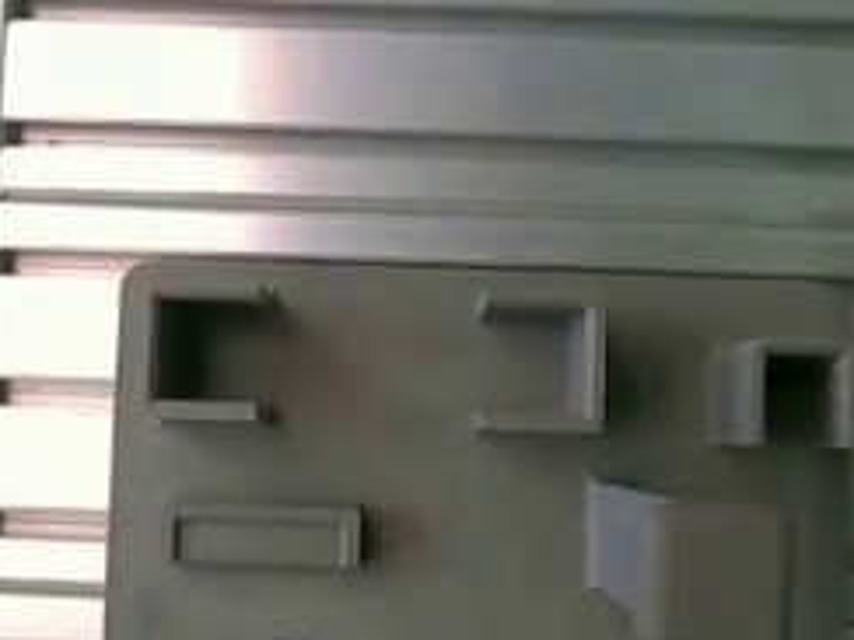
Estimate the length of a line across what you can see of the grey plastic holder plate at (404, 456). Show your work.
Real span: about 21.8 cm
Edges: (105, 596), (843, 619)
Span in pixels = sqrt((843 - 105)^2 + (619 - 596)^2) = 738 px
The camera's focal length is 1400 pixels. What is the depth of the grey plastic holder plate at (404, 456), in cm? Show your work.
Distance = focal length * real span / span in pixels = 1400 * 21.8 / 738 = 41.4 cm
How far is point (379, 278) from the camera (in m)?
0.417
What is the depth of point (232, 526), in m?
0.403
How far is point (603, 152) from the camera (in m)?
0.425
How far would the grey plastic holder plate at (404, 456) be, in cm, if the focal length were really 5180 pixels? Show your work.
Distance = focal length * real span / span in pixels = 5180 * 21.8 / 738 = 153.0 cm
